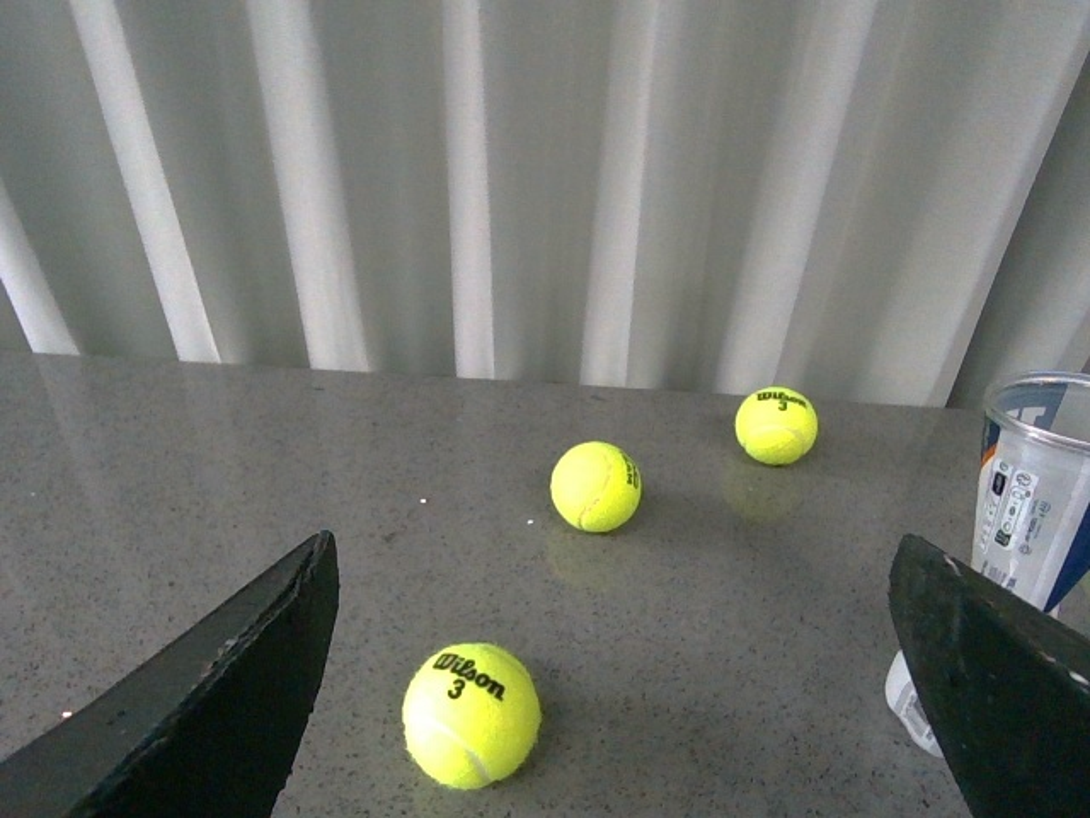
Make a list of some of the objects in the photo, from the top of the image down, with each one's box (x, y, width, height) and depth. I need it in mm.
- yellow tennis ball: [736, 385, 82, 80]; 583 mm
- yellow tennis ball: [550, 441, 92, 92]; 489 mm
- yellow tennis ball: [402, 642, 140, 147]; 316 mm

